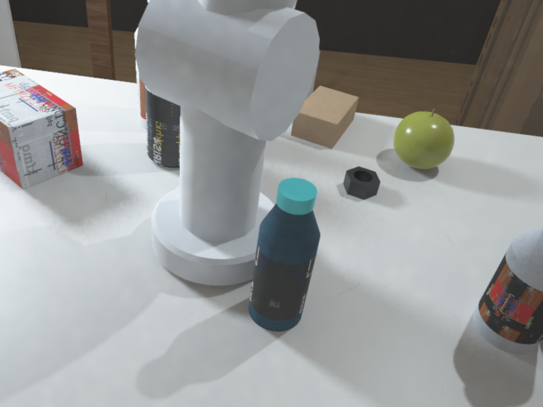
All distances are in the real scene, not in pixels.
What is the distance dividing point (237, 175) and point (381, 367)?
0.20 m

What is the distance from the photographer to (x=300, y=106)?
43.5 centimetres

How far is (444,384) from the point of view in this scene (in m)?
0.43

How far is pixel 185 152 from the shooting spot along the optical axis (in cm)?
44.1

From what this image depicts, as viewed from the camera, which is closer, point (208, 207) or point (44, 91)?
point (208, 207)

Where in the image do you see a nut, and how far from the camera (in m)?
[360, 187], 0.616 m

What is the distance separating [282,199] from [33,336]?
0.23 meters

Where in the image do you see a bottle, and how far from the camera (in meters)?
(285, 257), 0.395 meters

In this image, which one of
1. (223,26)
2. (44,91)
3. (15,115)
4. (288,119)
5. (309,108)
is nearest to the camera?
(223,26)

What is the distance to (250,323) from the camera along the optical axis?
0.45 metres

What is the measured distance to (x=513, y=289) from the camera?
0.43 m

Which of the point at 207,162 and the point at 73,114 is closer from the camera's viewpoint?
the point at 207,162

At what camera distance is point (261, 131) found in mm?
392

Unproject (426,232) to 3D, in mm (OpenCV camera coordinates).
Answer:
(180, 33, 588)

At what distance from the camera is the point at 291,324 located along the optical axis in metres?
0.45

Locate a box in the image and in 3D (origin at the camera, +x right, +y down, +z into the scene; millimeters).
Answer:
(35, 131), at (-251, -76, 540)

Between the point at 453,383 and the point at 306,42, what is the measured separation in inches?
12.09

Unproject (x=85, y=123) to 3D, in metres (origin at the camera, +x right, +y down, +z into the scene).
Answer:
(-0.253, -0.109, 0.689)

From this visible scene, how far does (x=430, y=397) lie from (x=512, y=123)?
233.3 cm

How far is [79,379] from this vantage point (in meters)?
0.39
